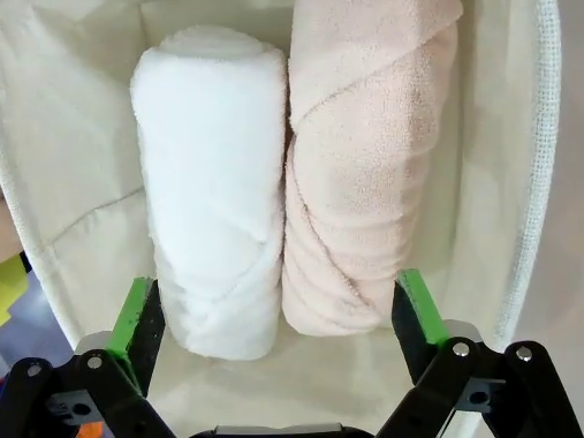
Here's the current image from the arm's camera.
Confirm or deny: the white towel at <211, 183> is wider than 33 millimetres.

yes

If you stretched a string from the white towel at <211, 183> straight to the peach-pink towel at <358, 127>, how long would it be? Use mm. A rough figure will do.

73 millimetres

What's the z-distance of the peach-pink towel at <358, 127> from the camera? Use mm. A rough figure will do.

178 millimetres

